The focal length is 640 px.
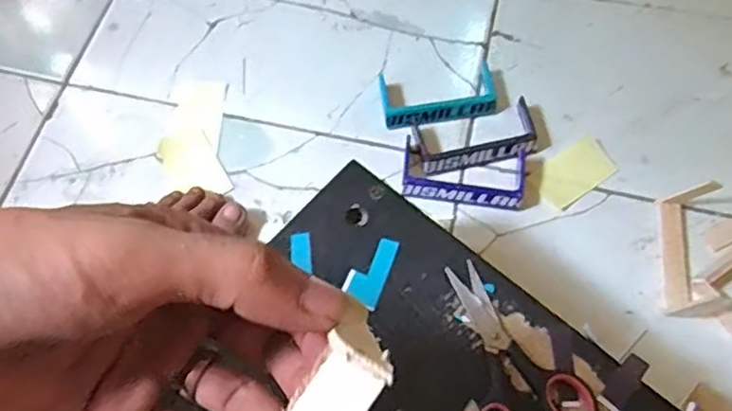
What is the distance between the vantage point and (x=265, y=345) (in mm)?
232

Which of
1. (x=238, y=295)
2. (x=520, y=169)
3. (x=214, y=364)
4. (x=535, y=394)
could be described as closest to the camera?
(x=238, y=295)

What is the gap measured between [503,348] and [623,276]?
0.208m

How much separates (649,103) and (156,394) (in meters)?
0.539

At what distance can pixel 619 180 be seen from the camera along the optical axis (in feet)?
1.876

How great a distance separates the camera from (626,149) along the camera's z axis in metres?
0.585

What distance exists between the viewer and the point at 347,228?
42.0 centimetres

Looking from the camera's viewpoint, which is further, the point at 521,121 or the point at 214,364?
the point at 521,121

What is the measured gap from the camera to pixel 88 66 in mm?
650

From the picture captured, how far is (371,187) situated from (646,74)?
348 mm

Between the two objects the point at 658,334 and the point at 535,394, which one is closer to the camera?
the point at 535,394

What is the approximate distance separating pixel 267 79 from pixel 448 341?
35.3 cm

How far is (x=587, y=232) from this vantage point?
552mm

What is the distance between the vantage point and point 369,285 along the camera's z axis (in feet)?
1.311

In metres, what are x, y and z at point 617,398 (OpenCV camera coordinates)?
(0.145, 0.111, 0.369)

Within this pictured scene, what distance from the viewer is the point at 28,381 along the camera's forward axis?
198 millimetres

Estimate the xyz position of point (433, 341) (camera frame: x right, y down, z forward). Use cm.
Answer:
(4.1, 8.2, 38.8)

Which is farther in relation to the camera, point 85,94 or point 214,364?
point 85,94

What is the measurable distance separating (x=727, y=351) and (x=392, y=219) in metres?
0.296

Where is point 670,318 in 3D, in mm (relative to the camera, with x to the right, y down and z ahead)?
(245, 91, 515)

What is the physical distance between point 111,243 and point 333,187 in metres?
0.261

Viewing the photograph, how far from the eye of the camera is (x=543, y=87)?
0.616 m

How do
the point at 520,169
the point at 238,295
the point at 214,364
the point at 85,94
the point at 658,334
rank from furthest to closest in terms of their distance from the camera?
the point at 85,94 > the point at 520,169 > the point at 658,334 > the point at 214,364 > the point at 238,295
